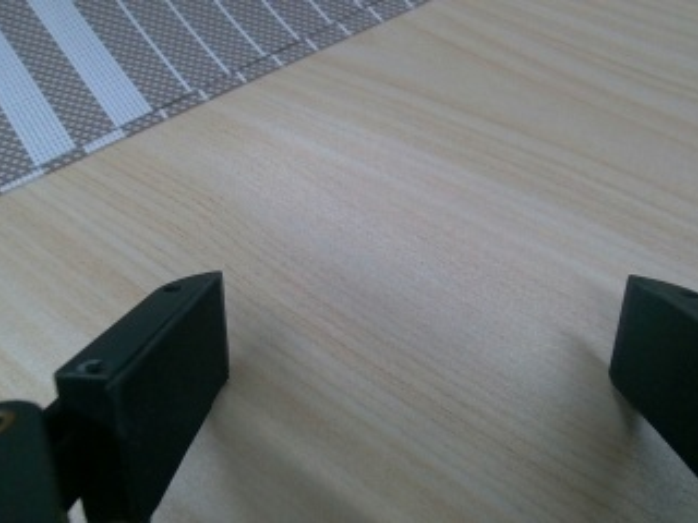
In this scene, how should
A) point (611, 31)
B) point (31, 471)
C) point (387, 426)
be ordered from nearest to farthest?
point (31, 471) < point (387, 426) < point (611, 31)

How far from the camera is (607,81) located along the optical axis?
14.2cm

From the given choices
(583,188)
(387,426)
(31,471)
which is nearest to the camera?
(31,471)

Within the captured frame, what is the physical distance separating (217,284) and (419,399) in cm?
4.8

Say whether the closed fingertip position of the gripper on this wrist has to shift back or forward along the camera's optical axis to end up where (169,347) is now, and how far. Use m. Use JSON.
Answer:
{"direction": "back", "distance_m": 0.043}

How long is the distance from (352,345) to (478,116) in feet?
0.256

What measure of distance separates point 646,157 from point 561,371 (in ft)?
0.228

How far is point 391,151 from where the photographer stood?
0.132 metres

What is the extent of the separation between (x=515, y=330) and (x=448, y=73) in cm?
8.5

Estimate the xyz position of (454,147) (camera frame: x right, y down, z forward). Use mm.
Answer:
(30, -32, 131)

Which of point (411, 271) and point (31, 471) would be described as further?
point (411, 271)

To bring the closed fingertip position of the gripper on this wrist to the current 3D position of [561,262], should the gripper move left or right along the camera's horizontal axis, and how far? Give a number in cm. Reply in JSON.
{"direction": "right", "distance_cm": 3.8}

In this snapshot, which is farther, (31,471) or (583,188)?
(583,188)

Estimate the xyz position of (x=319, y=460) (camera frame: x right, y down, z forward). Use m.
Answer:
(-0.006, 0.040, 0.095)

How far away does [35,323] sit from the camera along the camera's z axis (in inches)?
4.39

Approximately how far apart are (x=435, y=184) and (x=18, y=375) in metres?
0.107

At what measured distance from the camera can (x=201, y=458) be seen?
3.78 inches

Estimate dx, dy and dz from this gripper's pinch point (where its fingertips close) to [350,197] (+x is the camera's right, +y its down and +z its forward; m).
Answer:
(-0.014, -0.023, 0.013)

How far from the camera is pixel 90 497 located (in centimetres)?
6.3

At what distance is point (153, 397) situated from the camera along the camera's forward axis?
0.213 feet

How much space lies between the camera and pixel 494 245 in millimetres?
116

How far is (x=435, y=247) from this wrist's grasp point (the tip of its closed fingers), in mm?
13

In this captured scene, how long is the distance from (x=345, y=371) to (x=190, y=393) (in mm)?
37

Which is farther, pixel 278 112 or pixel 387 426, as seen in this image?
pixel 278 112

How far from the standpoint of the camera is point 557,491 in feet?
0.294

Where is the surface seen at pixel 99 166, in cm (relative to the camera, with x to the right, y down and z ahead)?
(-6.8, -2.6, 13.3)

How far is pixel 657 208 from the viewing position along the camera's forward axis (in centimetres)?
11.9
